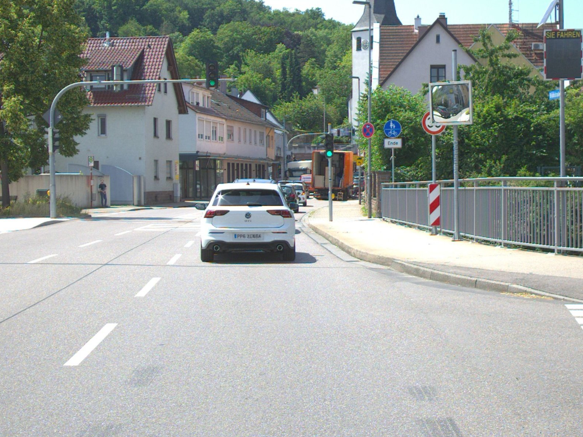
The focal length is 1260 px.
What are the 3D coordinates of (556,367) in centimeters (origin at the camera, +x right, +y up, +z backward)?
(219, -123, -1039)

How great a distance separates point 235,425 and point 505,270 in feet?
35.9

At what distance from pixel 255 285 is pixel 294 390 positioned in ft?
27.5

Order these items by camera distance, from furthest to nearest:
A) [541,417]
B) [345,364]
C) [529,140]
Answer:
[529,140] > [345,364] > [541,417]

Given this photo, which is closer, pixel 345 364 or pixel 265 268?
pixel 345 364

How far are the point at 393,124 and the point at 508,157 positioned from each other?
19.4 feet

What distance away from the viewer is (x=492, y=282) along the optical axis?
670 inches

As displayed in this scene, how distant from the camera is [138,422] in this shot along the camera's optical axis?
26.7 ft

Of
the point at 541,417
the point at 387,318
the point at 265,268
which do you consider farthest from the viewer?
the point at 265,268

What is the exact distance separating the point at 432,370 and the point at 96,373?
8.89 feet

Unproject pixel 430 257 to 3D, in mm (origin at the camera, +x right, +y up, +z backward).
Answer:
(2335, -659, -21126)

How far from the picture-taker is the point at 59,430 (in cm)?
789

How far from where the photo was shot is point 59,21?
170ft

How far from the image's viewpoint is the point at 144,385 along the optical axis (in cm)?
959

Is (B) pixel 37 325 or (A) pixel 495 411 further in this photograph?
(B) pixel 37 325

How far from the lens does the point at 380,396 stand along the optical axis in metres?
9.15

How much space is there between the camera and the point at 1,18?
50.3 metres

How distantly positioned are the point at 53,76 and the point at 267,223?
29.8 m

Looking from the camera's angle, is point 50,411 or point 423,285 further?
point 423,285

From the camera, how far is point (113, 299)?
15969 mm

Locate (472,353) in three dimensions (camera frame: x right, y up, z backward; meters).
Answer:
(1.60, -1.19, -11.19)

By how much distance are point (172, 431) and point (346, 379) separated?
7.81ft

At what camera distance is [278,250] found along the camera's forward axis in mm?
22822
